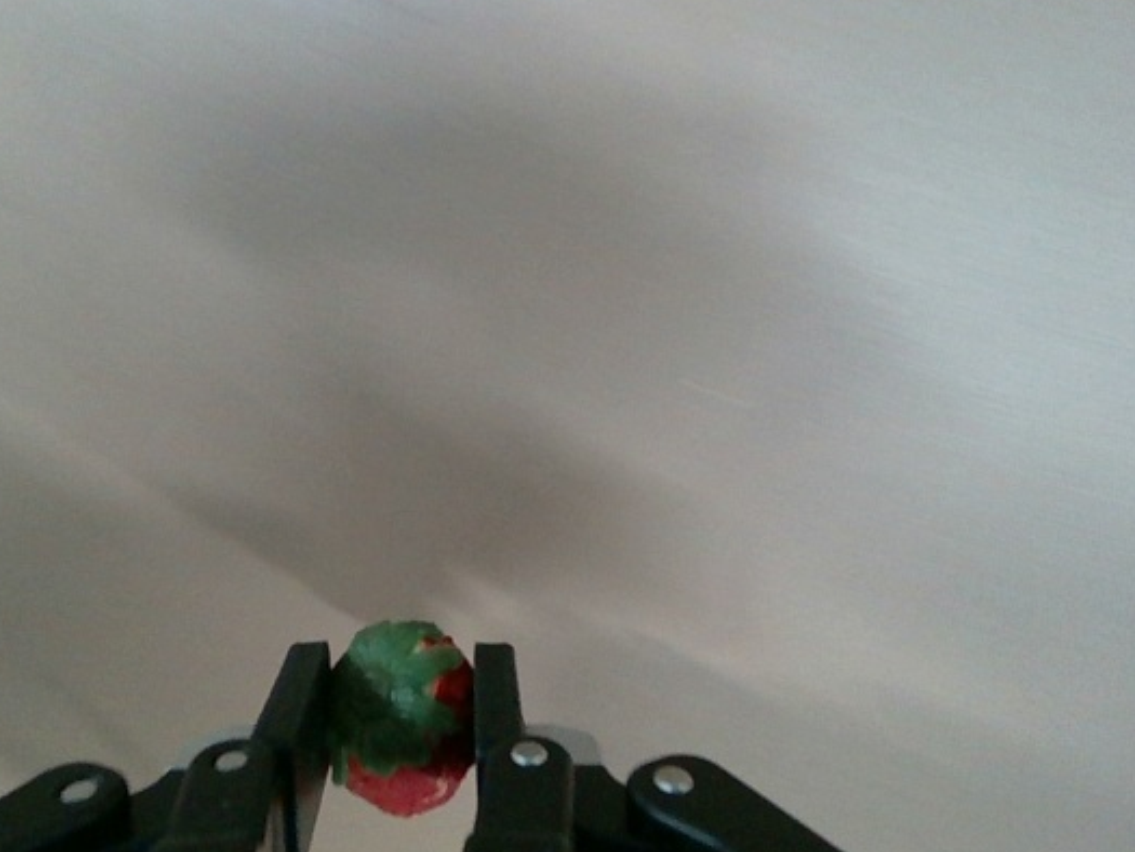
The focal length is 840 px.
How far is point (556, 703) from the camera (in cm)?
20.1
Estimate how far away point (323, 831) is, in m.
0.226
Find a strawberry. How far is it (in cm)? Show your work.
Position in the image: (401, 721)
Endpoints: (401, 621), (401, 816)
Apparent span = 816 − 621 = 195 px
Real span ≈ 3.3 cm
Distance = focal length × real span ÷ apparent span = 840 × 3.3 ÷ 195 = 14.2 cm
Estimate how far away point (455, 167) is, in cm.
17.9
